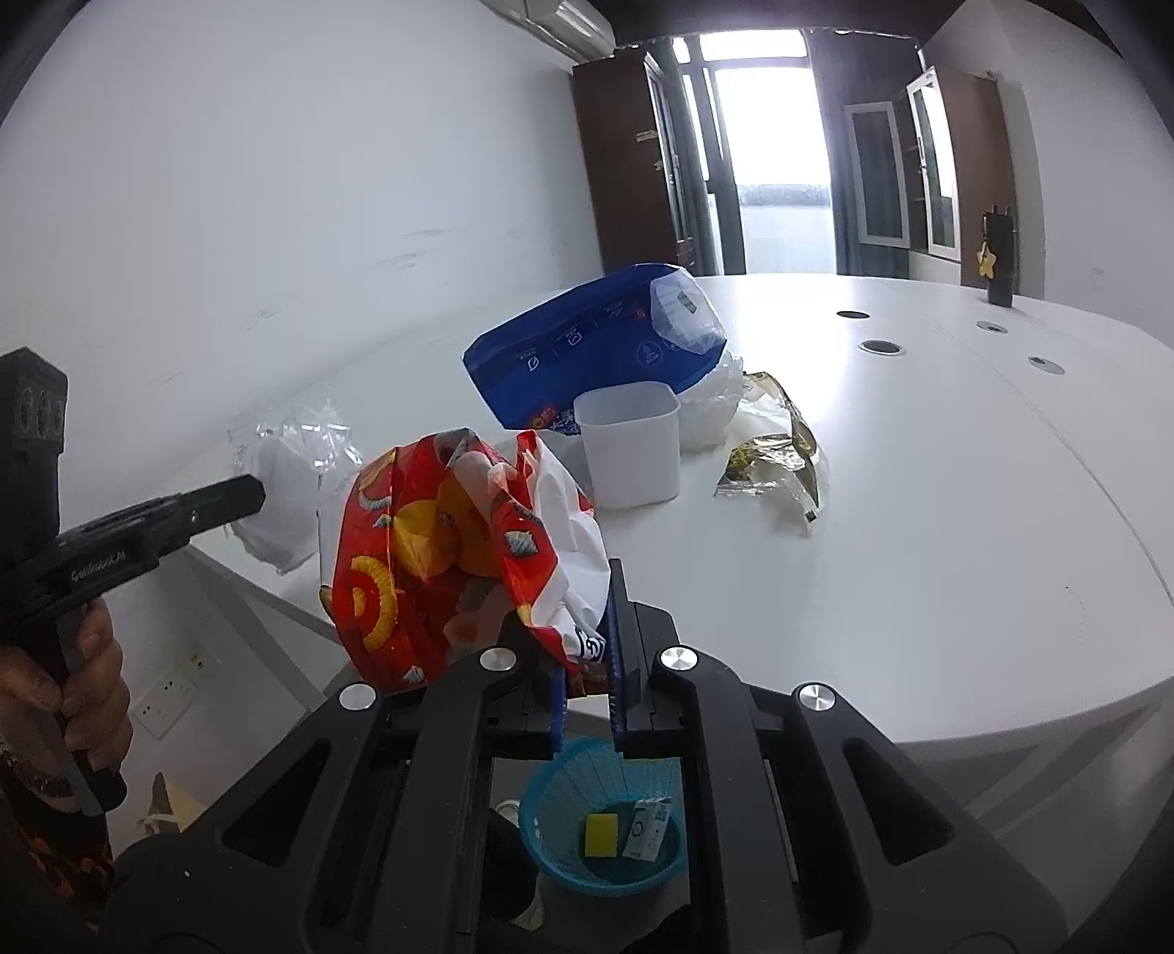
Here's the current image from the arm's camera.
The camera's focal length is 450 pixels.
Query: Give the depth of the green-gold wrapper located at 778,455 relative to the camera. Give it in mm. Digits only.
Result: 290
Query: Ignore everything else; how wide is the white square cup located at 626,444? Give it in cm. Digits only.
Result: 5.5
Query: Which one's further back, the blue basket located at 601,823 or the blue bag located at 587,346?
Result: blue basket
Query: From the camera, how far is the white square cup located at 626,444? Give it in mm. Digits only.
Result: 252
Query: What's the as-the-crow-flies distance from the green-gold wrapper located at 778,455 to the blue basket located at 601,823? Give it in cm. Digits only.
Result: 73.4
